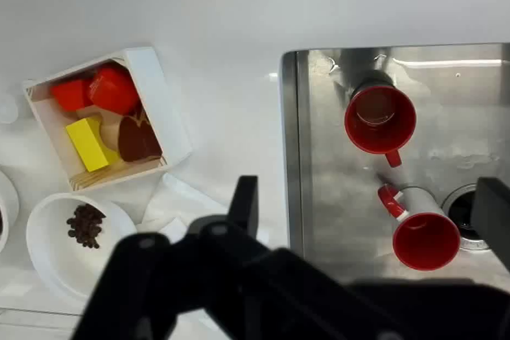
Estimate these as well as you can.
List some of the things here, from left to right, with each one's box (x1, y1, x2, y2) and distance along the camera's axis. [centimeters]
white wooden box: [24, 47, 192, 191], 43.2 cm
white bowl: [26, 193, 136, 304], 54.6 cm
red block: [51, 79, 92, 112], 44.8 cm
yellow block: [66, 117, 120, 171], 46.5 cm
red block: [88, 62, 140, 116], 42.7 cm
white napkin: [137, 174, 270, 245], 50.7 cm
red and white mug: [344, 80, 416, 168], 58.1 cm
red and white mug: [378, 184, 461, 270], 56.4 cm

